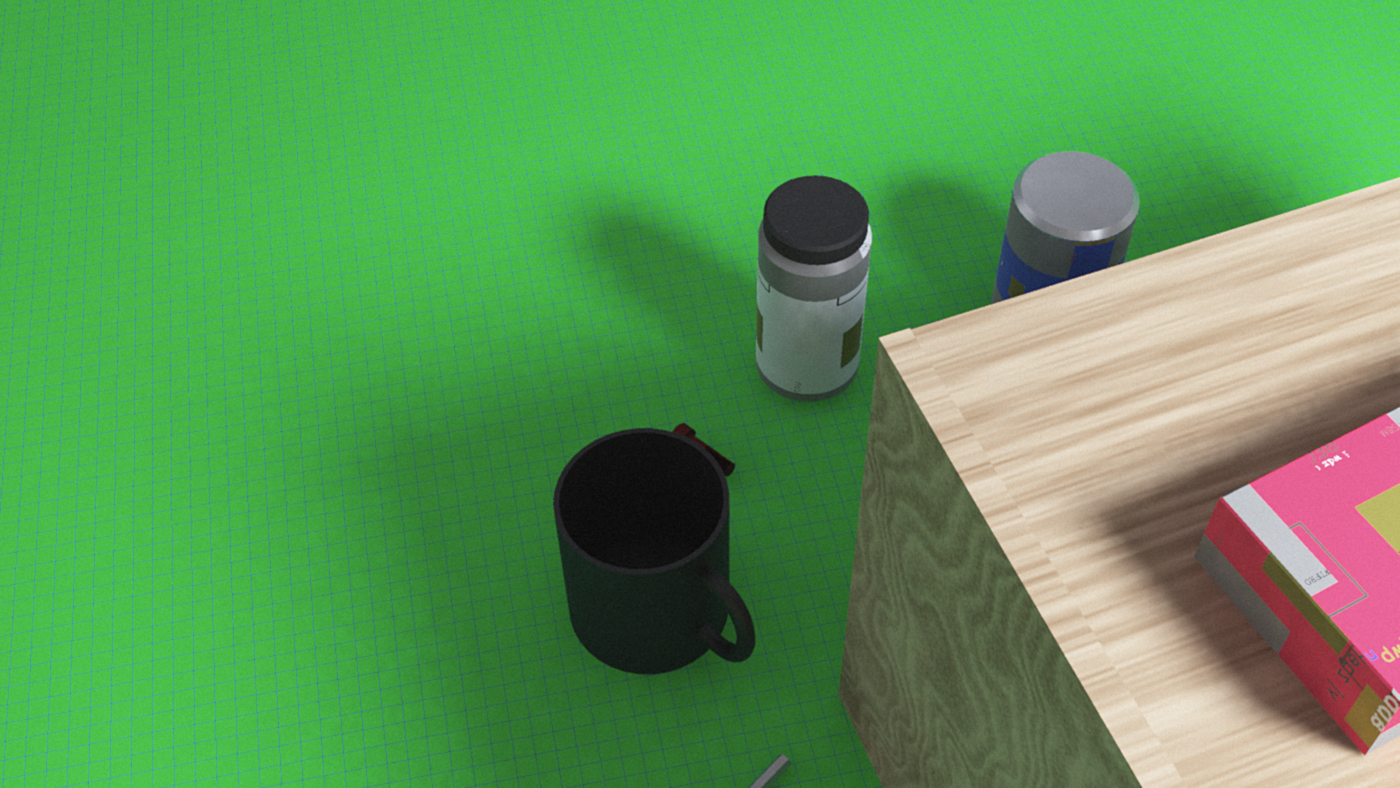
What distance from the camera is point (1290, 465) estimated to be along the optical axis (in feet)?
1.842

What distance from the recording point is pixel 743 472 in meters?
0.980

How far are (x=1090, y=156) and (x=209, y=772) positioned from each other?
24.15 inches

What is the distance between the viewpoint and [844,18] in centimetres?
123.3

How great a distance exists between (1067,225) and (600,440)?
30.4 centimetres

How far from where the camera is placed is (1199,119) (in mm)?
1161

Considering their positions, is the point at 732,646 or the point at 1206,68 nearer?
the point at 732,646

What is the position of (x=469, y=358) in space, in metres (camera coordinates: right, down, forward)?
(-0.146, -0.022, 1.036)

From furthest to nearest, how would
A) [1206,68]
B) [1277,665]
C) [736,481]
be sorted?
[1206,68] > [736,481] > [1277,665]

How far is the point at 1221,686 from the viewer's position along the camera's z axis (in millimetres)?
554

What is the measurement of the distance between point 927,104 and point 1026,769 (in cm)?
64.7

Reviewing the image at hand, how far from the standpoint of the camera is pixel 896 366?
0.640 metres

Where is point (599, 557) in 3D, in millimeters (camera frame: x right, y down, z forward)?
(-58, 94, 940)

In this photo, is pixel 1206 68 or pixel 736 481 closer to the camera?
pixel 736 481

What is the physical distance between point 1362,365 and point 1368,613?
5.71 inches

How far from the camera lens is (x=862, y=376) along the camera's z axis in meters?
1.023

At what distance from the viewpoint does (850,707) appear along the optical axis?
87.2 centimetres

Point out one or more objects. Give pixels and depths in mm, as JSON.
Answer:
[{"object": "can", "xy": [1064, 222], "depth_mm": 951}, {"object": "jar", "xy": [811, 287], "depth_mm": 921}]
